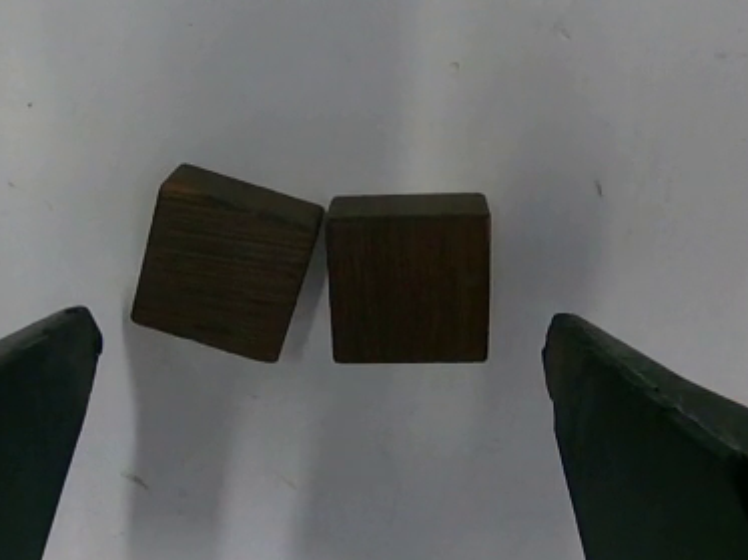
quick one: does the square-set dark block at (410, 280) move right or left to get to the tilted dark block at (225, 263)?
Left

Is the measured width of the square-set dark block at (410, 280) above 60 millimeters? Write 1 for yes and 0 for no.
0

